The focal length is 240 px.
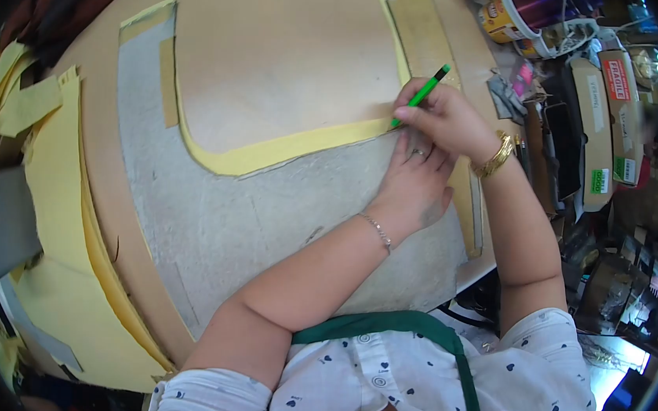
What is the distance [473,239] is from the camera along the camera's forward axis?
32.6 cm

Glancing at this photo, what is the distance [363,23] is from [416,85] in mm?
123

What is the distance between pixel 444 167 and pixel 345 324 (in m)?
0.217

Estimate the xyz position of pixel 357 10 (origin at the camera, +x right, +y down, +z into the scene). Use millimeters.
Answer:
(36, -251, 233)

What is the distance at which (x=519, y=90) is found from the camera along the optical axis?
0.293 m

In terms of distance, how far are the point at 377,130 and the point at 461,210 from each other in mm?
175

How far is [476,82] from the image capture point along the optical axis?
28.8 cm

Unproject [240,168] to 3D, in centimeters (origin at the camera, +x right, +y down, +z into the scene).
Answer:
(-9.5, -3.9, 24.6)

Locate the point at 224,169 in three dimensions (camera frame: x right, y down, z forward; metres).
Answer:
(-0.113, -0.038, 0.243)

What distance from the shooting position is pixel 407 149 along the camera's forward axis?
0.275m

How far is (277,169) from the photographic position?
0.826 feet

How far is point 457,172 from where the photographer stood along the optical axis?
0.310 metres

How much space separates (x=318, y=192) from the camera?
26.8 centimetres

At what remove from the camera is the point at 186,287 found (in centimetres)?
25.5

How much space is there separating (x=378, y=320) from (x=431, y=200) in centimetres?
14.2

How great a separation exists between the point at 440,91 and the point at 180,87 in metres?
0.277

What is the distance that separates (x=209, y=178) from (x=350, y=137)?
0.528 ft

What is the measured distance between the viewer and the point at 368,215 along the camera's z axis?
0.248 metres
